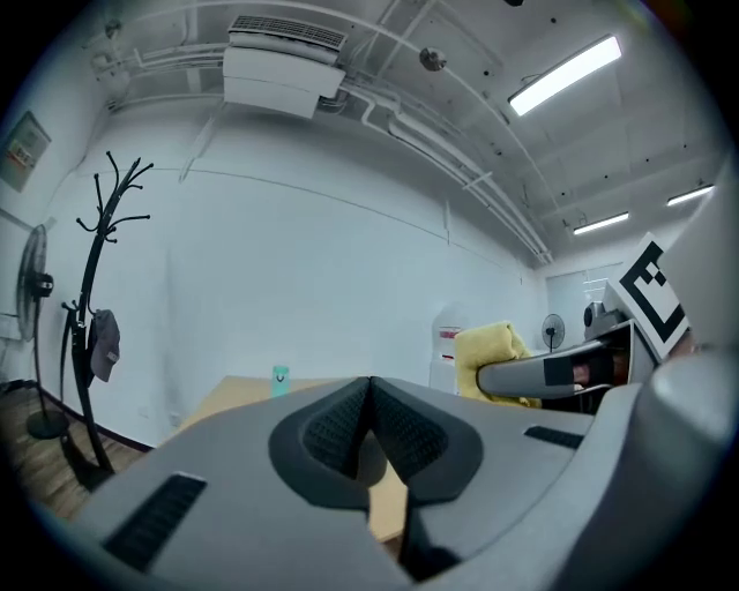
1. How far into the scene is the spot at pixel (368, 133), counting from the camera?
1.81 m
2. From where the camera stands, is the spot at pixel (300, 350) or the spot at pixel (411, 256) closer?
the spot at pixel (300, 350)
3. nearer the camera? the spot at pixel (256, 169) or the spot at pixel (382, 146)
the spot at pixel (256, 169)
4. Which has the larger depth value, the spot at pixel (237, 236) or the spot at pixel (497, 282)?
the spot at pixel (497, 282)
